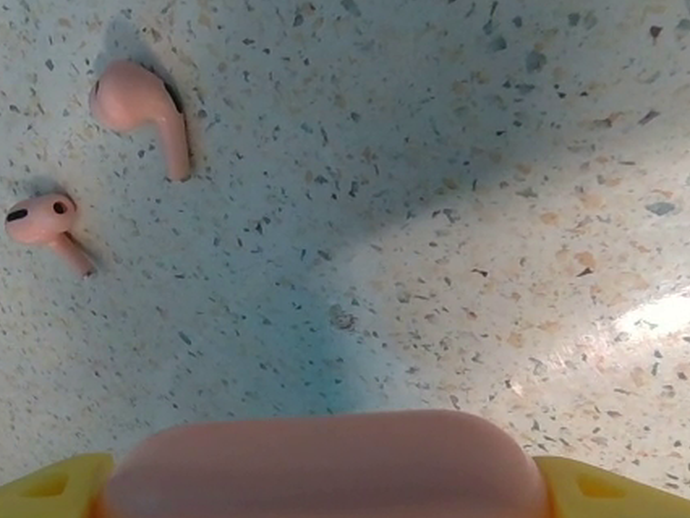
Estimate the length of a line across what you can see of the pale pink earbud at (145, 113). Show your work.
Actual span: about 2.5 cm
Opposite edges: (101, 77), (187, 146)
Apparent span = sqrt((187 - 101)^2 + (146 - 77)^2) = 110 px
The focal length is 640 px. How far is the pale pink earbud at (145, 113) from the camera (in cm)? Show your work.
Depth = focal length * actual span / apparent span = 640 * 2.5 / 110 = 14.5 cm
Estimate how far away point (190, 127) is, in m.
0.156
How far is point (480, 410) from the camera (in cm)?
16.3
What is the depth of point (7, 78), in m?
0.178
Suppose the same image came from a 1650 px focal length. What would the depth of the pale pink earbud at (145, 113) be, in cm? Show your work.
Depth = focal length * actual span / apparent span = 1650 * 2.5 / 110 = 37.5 cm
